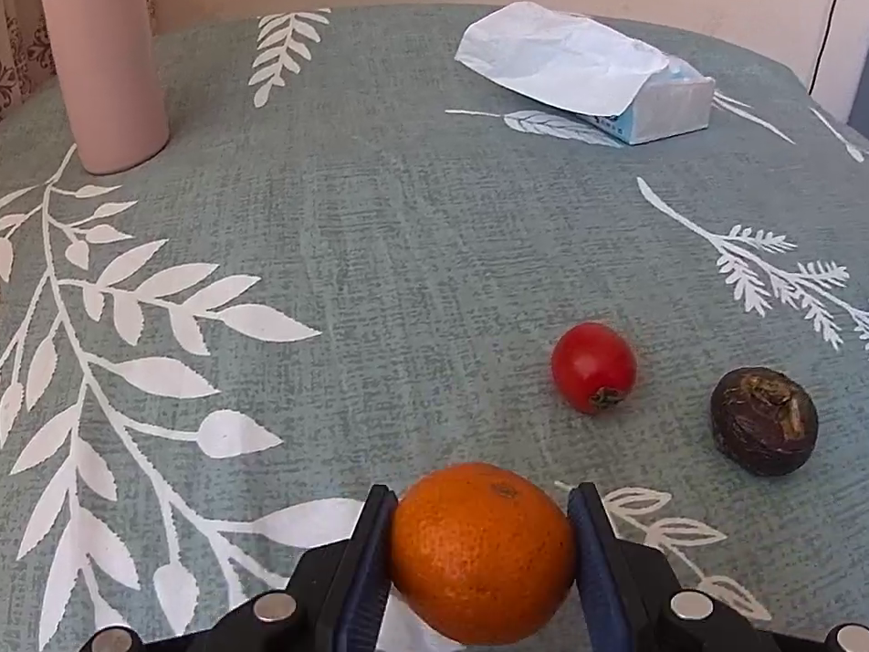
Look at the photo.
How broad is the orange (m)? 0.036 metres
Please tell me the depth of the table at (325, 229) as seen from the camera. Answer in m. 0.241 metres
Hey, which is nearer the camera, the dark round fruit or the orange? The orange
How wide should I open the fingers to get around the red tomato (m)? 0.028 metres
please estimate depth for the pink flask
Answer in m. 0.225 metres
